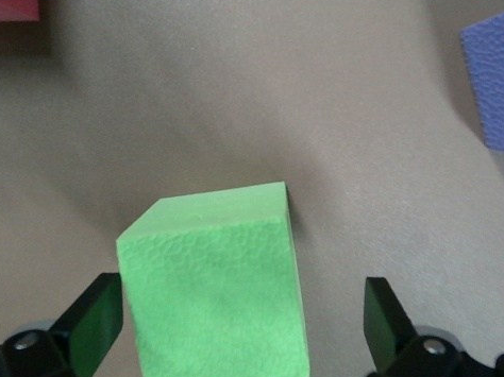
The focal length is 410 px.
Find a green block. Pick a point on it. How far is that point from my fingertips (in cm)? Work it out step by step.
Where the fingertips would meet: pixel (244, 297), depth ~ 16.4 cm
Green block: pixel (208, 269), depth ~ 13.6 cm
Forward = object depth - fingertip depth = 13.6 - 16.4 = -2.8 cm
Right of the fingertips ~ -1.0 cm
Down from the fingertips ~ -2.0 cm
Distance = sqrt(forward**2 + right**2 + down**2) = sqrt((-2.8)**2 + (-1.0)**2 + (-2.0)**2) = 3.6 cm
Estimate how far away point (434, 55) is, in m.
0.197
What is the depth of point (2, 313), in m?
0.199
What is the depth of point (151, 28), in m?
0.190
